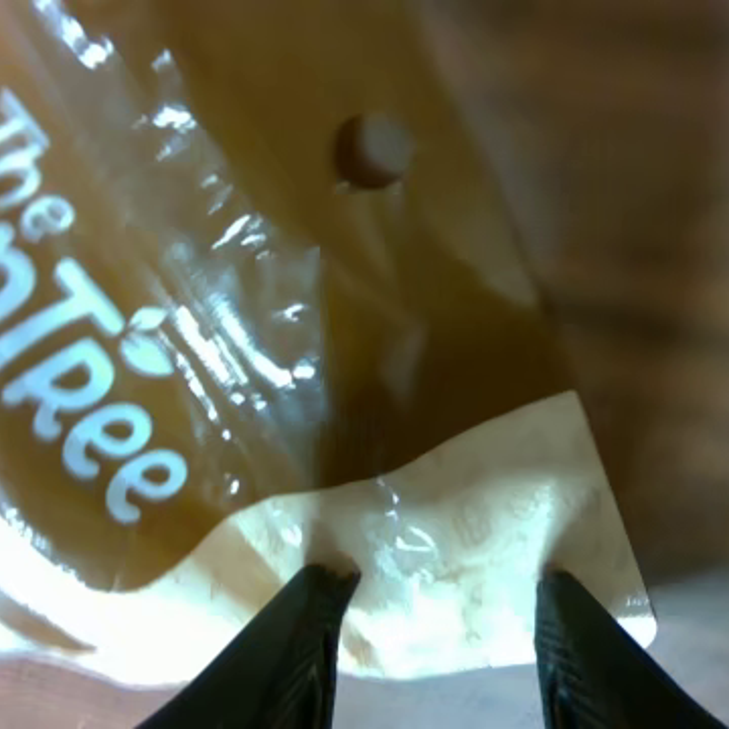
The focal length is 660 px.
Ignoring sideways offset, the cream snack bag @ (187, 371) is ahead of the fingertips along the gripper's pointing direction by 0.010 m.
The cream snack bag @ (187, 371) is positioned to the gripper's left.
